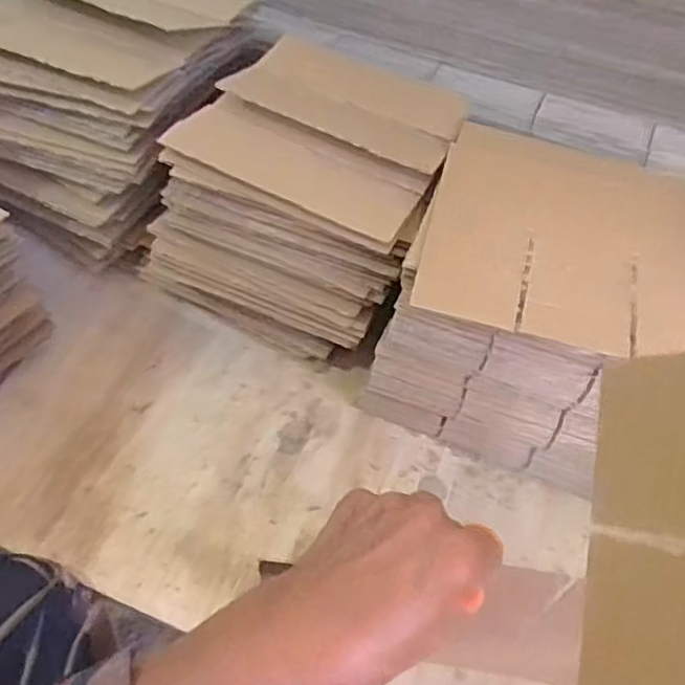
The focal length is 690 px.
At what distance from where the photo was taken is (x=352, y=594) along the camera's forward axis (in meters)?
0.282

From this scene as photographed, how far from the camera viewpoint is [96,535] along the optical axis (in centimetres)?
53.2

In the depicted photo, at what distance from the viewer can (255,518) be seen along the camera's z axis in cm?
55.8

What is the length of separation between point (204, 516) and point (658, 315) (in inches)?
14.74

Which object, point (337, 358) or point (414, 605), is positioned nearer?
point (414, 605)

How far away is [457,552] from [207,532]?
31.4cm

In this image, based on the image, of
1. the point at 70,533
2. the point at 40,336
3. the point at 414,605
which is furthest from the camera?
the point at 40,336

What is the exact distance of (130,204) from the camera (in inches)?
24.21

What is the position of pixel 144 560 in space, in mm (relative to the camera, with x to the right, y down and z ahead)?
(-152, 167, 528)

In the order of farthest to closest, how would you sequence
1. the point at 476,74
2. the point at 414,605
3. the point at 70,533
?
1. the point at 476,74
2. the point at 70,533
3. the point at 414,605

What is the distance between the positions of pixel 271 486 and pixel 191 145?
28.1 centimetres

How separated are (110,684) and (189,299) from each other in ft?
1.446

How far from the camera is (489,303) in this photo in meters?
0.483

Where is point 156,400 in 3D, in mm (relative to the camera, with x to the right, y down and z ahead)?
(-164, 51, 609)

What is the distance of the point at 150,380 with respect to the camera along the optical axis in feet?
2.033

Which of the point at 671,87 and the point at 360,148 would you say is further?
the point at 671,87

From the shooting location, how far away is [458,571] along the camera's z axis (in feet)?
0.923

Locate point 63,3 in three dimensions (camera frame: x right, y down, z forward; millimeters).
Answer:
(-243, -295, 600)

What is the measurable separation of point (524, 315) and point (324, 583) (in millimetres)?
260

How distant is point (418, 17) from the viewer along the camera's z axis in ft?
2.317

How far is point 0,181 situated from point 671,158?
0.630 m

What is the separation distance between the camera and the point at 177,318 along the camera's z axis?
26.13 inches
